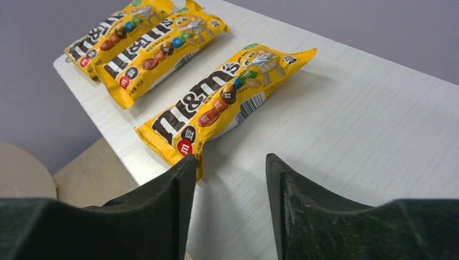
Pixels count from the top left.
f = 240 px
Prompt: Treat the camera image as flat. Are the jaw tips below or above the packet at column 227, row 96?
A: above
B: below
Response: B

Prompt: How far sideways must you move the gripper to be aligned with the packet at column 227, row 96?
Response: 0.3 centimeters to the left

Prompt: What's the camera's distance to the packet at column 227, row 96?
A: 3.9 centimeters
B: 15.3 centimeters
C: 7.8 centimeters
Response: B

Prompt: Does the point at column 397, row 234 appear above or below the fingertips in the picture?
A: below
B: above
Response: A

